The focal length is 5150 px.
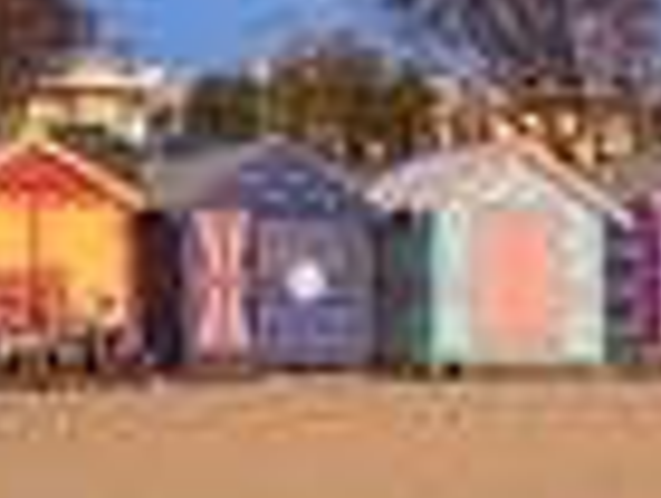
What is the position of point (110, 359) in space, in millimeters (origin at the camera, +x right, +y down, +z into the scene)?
(-1369, 694, 32980)

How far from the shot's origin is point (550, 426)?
2734 centimetres

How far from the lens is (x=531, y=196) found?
3587 cm

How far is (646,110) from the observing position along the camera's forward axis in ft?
221

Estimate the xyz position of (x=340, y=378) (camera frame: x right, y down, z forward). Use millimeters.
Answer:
(72, 838, 33644)

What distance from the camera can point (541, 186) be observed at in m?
36.0

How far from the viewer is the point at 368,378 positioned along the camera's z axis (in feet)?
111

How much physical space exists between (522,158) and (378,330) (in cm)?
158

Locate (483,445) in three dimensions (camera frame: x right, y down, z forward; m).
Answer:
(0.76, 0.97, 25.42)

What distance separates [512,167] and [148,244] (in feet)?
8.89

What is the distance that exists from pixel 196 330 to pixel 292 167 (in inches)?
56.9

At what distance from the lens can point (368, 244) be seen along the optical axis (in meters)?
35.4

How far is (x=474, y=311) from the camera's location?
35407 mm

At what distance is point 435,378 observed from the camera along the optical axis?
34287 millimetres

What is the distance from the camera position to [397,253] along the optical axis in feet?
117
